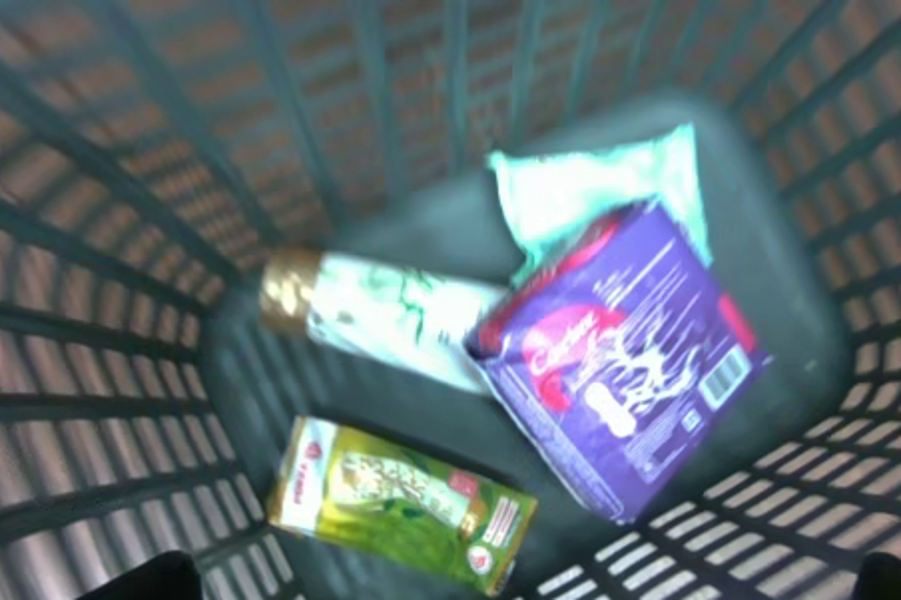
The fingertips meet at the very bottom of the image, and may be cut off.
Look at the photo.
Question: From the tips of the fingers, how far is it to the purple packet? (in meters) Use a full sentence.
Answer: Measured from the fingertips, the purple packet is 0.224 m away.

